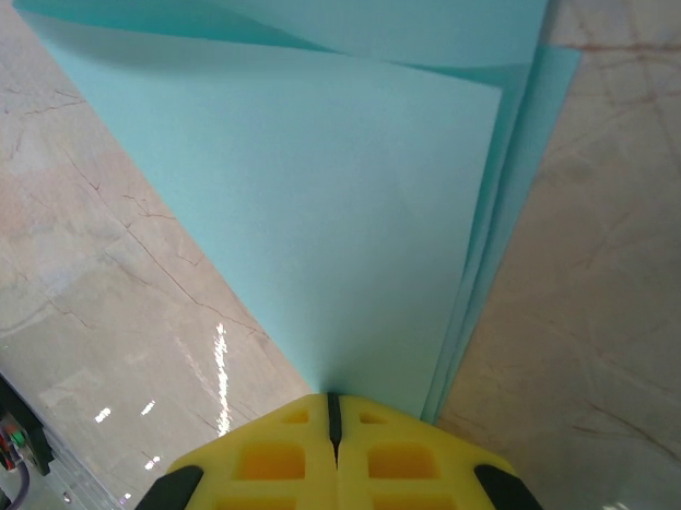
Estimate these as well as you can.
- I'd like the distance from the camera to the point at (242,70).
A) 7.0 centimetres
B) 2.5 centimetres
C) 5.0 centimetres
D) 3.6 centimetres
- A
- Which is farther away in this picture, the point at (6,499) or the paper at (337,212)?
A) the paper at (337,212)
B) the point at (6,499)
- B
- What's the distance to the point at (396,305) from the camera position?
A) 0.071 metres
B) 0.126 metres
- A
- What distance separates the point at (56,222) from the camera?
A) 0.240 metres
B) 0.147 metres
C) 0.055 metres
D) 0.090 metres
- B
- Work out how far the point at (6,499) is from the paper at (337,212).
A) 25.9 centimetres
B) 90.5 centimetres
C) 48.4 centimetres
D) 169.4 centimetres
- C
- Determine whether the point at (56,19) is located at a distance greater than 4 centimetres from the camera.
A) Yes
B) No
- A
